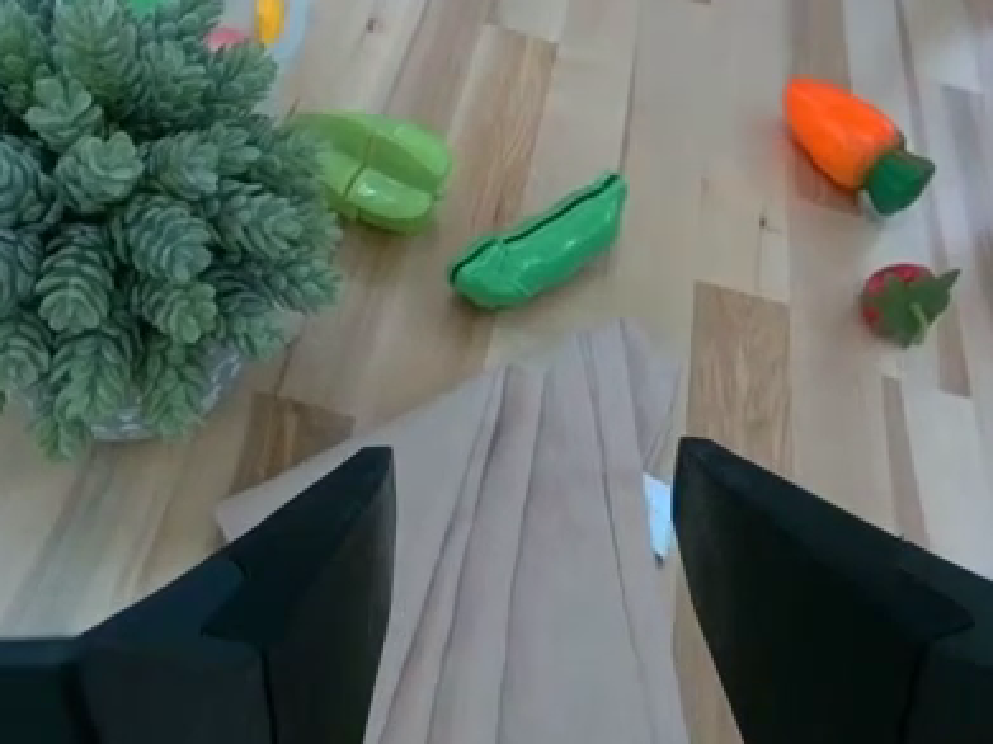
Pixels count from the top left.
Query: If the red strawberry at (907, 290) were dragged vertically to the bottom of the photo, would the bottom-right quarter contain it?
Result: Yes
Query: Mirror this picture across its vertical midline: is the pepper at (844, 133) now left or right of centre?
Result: Left
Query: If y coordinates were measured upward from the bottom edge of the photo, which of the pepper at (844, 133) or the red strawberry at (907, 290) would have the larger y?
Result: The pepper
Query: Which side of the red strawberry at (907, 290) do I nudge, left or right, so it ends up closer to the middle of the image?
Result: Right
